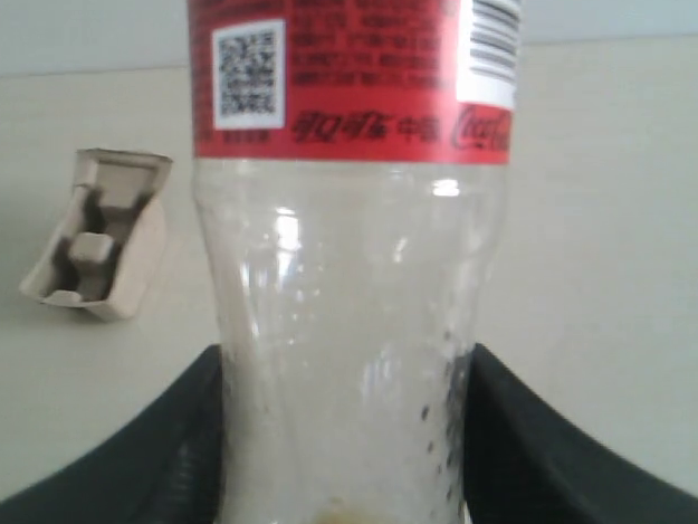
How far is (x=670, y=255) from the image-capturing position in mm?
396

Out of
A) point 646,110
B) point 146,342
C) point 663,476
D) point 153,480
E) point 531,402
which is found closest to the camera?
point 153,480

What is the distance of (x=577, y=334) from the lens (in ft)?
1.217

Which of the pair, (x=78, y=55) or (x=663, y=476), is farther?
(x=78, y=55)

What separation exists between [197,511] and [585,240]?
375mm

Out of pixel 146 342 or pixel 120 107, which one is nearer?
pixel 146 342

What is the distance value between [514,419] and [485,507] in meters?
0.023

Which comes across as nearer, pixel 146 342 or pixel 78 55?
pixel 146 342

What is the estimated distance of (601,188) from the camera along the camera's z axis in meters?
0.427

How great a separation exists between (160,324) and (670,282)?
1.171 feet

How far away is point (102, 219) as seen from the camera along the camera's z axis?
1.299ft

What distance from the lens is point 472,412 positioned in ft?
0.341

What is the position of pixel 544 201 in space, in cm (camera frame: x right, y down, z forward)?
(15.0, -4.7, 42.4)

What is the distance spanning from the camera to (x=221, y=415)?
102 millimetres

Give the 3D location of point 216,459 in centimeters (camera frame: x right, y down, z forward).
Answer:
(-2.4, 3.5, 10.0)

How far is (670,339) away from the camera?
0.366 metres

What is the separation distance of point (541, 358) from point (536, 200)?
0.416ft

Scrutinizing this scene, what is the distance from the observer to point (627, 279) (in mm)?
388

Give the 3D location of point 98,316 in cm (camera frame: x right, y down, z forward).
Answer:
(-16.8, 3.6, 37.3)

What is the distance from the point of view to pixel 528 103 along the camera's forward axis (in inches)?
18.67

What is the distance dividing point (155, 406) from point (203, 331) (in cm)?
30.5

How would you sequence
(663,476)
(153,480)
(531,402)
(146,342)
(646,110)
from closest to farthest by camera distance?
(153,480) → (531,402) → (663,476) → (146,342) → (646,110)

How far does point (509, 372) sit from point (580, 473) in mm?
32
